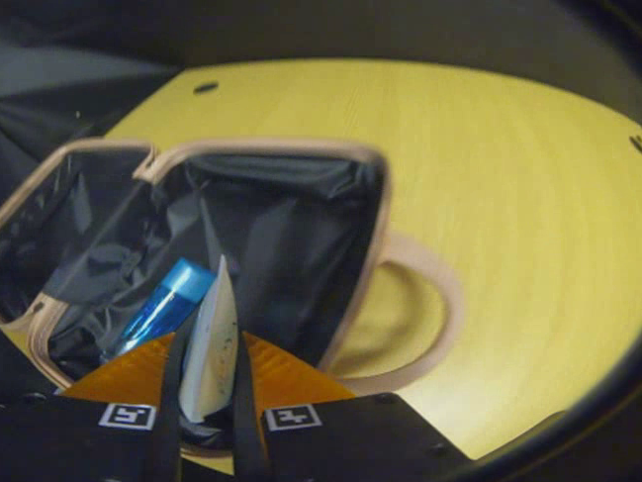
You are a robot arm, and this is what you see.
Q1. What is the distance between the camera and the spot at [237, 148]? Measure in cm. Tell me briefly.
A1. 27cm from the camera.

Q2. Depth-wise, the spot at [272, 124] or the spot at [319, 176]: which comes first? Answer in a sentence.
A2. The spot at [319, 176] is nearer.

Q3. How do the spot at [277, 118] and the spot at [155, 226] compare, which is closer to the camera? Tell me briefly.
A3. the spot at [155, 226]

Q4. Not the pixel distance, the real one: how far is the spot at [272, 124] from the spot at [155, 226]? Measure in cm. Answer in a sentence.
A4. They're about 22cm apart.

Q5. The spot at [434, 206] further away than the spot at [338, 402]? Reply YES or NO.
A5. YES

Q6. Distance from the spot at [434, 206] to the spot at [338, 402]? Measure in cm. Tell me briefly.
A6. approx 24cm

